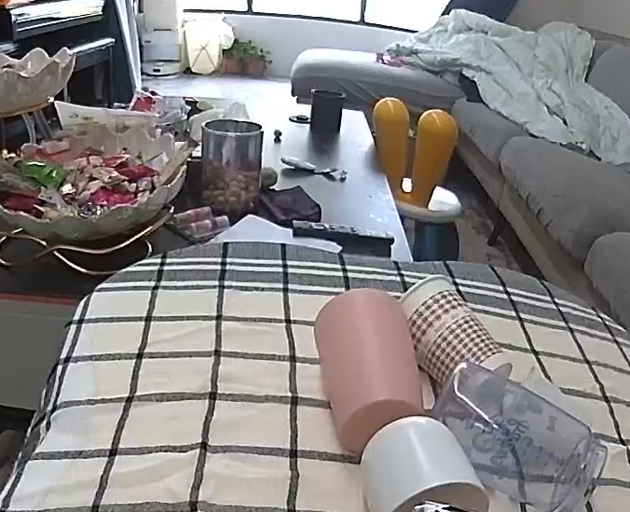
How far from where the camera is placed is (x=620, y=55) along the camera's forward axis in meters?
2.263

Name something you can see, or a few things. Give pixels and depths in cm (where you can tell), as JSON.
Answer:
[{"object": "checked tablecloth", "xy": [177, 491], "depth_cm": 32.2}, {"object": "dark coffee table", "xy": [345, 183], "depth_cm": 115.0}, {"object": "checked paper cup", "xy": [452, 327], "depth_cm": 43.7}, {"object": "clear printed cup", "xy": [522, 439]}, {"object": "white cup", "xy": [419, 472], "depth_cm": 29.1}, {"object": "pink cup", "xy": [368, 383], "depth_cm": 36.3}]

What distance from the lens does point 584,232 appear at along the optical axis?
1284 mm

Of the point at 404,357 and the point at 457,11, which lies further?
the point at 457,11

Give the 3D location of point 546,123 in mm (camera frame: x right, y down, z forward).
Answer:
(861, -511, 1962)

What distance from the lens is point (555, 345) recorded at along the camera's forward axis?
1.781 ft

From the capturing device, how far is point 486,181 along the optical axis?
2101 millimetres

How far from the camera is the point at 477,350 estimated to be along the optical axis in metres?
0.423

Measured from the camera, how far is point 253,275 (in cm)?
57.3

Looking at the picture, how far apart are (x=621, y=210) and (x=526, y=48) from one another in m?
1.457

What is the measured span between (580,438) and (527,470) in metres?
0.043

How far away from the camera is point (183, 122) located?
1175 millimetres

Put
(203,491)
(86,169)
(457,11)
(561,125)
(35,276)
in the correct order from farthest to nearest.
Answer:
1. (457,11)
2. (561,125)
3. (86,169)
4. (35,276)
5. (203,491)

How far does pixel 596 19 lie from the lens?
2.839 meters

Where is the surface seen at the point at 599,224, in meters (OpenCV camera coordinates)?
(0.697, -0.108, 1.279)

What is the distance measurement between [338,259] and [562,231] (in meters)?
0.947

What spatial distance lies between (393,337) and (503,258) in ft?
5.399

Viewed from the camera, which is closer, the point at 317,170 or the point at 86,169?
the point at 86,169
